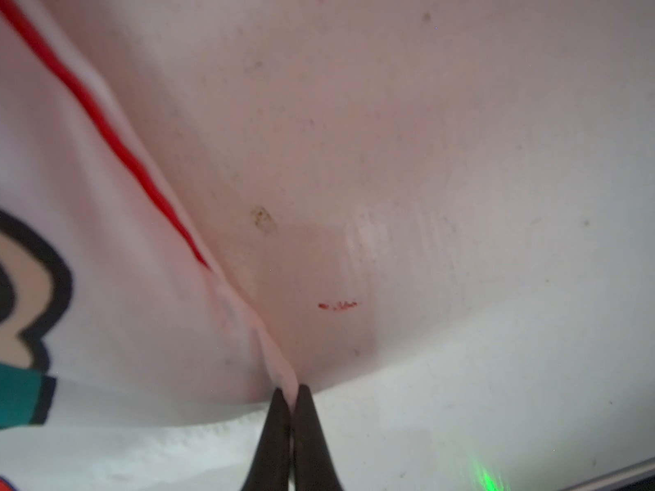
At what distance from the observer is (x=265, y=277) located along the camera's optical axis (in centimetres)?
7.9

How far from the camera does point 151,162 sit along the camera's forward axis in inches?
2.44

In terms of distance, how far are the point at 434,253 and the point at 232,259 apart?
0.061m

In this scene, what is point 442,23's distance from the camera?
2.60 inches

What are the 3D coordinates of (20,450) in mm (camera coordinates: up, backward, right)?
(-63, -80, -101)

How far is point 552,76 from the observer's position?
0.076 m

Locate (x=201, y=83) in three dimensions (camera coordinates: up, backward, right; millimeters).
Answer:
(34, -59, -28)

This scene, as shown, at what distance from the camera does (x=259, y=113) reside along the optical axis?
0.209ft

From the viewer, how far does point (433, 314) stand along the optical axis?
0.317 feet

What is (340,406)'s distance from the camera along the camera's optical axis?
104 millimetres

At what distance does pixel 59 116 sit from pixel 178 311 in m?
0.051

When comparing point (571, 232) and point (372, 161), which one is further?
point (571, 232)

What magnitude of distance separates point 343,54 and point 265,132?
2.4 cm

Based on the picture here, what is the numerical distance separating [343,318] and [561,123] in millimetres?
78

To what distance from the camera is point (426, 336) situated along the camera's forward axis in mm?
100

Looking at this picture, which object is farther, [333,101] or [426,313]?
[426,313]

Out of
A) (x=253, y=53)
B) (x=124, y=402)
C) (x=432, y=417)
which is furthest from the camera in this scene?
(x=432, y=417)
